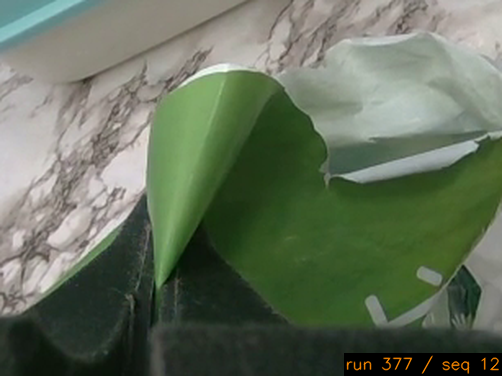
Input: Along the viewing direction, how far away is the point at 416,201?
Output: About 173 millimeters.
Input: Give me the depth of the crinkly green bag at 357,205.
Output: About 166 millimeters.
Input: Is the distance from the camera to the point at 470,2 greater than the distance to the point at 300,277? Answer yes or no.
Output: Yes.
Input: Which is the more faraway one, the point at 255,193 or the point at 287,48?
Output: The point at 287,48.
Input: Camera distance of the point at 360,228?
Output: About 165 millimeters.
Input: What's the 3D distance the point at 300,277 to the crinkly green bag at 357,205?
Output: About 24 millimeters.
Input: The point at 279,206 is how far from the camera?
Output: About 155 millimeters.
